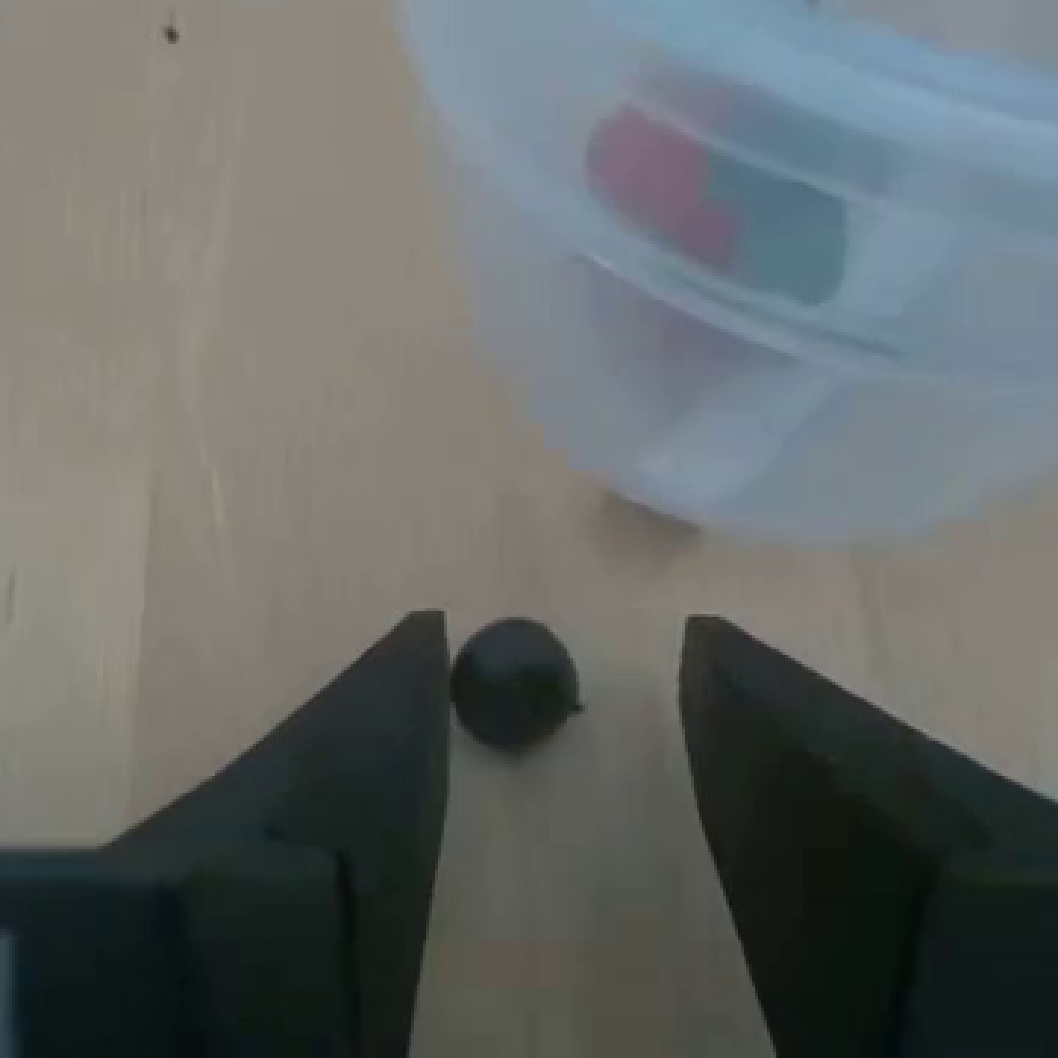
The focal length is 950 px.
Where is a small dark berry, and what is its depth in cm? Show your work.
Location: (515, 674)
Opposite edges: (463, 725), (560, 644)
Span in the image = √((560 - 463)² + (725 - 644)²) = 126 px
Real span ≈ 1.5 cm
Depth = focal length · real span / span in the image = 950 · 1.5 / 126 = 11.3 cm
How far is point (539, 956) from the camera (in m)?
0.108
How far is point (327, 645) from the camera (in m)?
0.121
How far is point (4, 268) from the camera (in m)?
0.143
